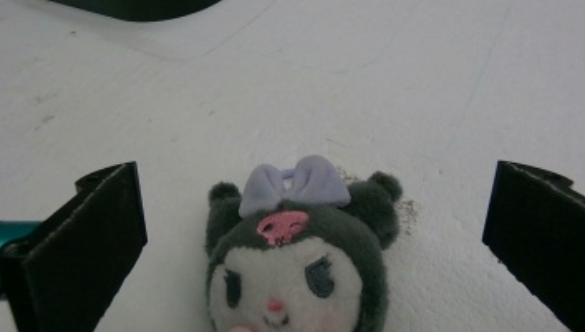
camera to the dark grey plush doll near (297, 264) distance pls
The dark grey plush doll near (297, 264) sits 10.9 cm from the camera.
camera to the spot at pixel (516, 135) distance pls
The spot at pixel (516, 135) sits 21.3 cm from the camera.
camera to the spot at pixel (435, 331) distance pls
The spot at pixel (435, 331) sits 14.6 cm from the camera.
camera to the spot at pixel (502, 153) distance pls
The spot at pixel (502, 153) sits 20.4 cm from the camera.
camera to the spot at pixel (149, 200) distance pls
The spot at pixel (149, 200) sits 20.0 cm from the camera.
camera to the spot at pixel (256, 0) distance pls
The spot at pixel (256, 0) sits 36.2 cm from the camera.
